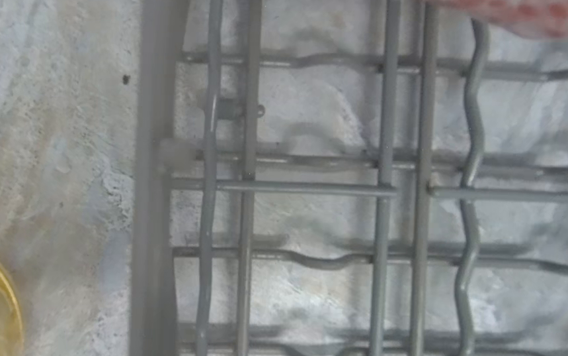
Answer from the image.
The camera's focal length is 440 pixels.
From where this photo was taken, how far away is the spot at 233,245?
About 14.6 cm.

What's the depth to the spot at 122,165?
About 13.7 cm.

What depth does the camera see the spot at 137,124 at?
About 13.8 cm.

What depth does the camera see the spot at 534,296 at?
About 17.3 cm.

how far away is the spot at 233,245 from the spot at 122,165
About 4.4 cm.

Work out how far the spot at 273,261 is from the camera's viewpoint.
About 15.0 cm.

